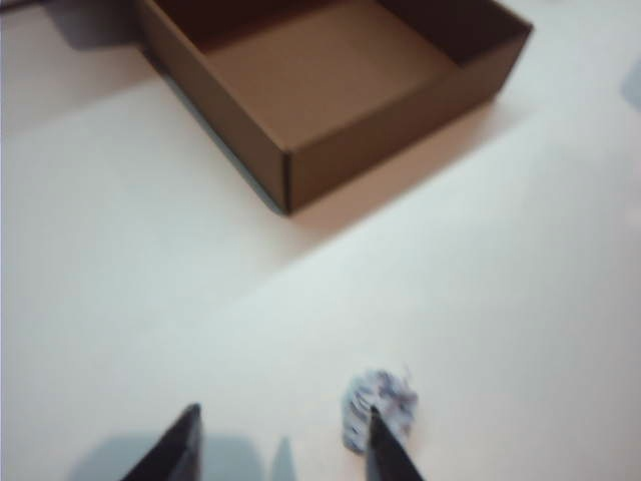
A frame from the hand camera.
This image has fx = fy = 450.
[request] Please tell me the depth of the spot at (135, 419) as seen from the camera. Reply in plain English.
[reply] The spot at (135, 419) lies at roughly 0.226 metres from the camera.
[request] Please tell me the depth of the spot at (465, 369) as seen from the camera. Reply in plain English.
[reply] The spot at (465, 369) lies at roughly 0.250 metres from the camera.
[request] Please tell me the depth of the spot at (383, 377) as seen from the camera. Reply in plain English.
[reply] The spot at (383, 377) lies at roughly 0.235 metres from the camera.
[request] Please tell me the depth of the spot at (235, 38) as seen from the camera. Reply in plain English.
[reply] The spot at (235, 38) lies at roughly 0.378 metres from the camera.
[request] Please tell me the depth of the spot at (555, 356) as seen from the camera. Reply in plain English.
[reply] The spot at (555, 356) lies at roughly 0.256 metres from the camera.
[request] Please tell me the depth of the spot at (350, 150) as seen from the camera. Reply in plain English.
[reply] The spot at (350, 150) lies at roughly 0.280 metres from the camera.
